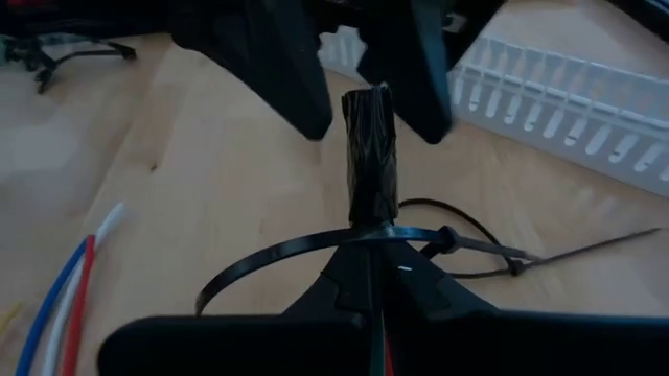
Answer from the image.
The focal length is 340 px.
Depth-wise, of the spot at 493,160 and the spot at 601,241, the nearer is the spot at 601,241.
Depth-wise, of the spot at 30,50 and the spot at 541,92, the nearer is the spot at 541,92.
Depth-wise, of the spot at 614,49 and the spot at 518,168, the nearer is the spot at 518,168.
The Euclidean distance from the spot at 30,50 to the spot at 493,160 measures 18.1 inches.
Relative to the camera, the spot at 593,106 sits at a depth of 8.4 inches.
